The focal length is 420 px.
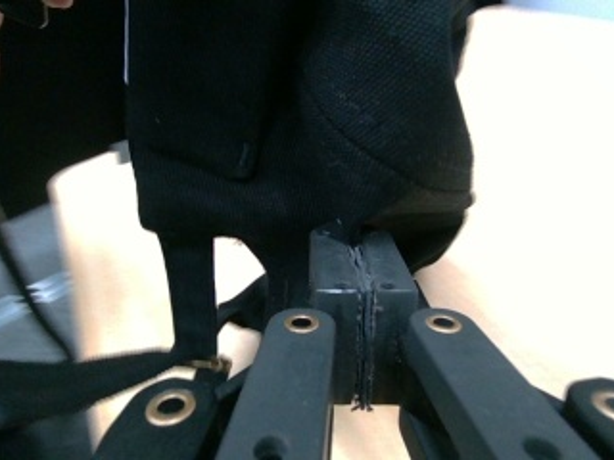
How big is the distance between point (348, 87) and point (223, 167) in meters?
0.051

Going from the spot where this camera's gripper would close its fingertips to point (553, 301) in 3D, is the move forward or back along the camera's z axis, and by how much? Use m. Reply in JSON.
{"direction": "forward", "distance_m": 0.107}

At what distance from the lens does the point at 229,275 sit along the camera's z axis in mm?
272

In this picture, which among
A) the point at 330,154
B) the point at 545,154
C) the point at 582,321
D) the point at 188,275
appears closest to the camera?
the point at 330,154

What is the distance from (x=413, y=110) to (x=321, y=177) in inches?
1.27

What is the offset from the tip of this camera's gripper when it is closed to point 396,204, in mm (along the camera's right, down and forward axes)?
(11, -13, -13)

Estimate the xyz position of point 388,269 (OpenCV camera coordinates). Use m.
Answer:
(0.017, 0.008, 0.085)

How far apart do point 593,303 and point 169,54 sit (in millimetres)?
230

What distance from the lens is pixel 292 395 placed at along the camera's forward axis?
0.174 ft

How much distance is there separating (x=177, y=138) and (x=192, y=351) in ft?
0.305

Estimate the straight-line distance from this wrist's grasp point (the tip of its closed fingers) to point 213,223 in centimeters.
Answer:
4.8

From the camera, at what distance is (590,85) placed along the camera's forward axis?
0.387 meters

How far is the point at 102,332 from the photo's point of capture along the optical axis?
259 mm

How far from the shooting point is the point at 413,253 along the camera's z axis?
144 mm

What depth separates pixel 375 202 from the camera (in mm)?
99

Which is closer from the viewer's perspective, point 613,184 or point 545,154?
point 613,184

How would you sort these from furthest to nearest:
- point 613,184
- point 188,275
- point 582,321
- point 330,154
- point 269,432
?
point 613,184, point 582,321, point 188,275, point 330,154, point 269,432

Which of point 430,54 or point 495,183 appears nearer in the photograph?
point 430,54

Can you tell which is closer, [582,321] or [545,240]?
[582,321]

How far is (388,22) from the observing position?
0.271 feet

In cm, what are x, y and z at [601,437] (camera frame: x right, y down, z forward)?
(3.5, 2.5, 4.9)

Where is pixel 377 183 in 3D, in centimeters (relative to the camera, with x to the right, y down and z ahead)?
(1.6, -1.1, 9.7)

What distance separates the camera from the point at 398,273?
0.276 ft

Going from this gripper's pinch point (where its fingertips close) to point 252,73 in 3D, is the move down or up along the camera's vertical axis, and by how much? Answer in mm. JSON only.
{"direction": "up", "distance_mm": 43}

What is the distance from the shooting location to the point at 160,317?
261 millimetres

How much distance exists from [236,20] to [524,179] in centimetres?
27.0

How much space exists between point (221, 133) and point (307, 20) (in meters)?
0.039
